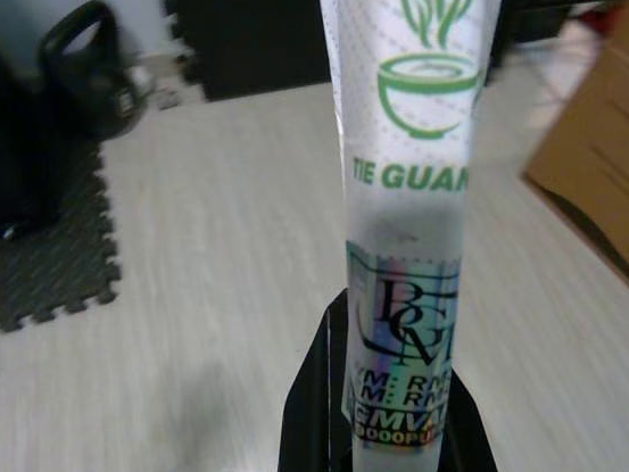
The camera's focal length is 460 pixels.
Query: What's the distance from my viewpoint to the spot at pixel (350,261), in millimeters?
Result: It's roughly 60 millimeters from the lens.
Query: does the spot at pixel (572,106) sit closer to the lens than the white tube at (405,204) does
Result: No.
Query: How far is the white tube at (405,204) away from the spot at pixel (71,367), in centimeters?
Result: It's about 83 centimeters.
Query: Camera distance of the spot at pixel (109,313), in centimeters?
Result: 80 centimeters from the camera.
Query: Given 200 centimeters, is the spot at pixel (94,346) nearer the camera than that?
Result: Yes.
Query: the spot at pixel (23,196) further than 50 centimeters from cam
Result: Yes.
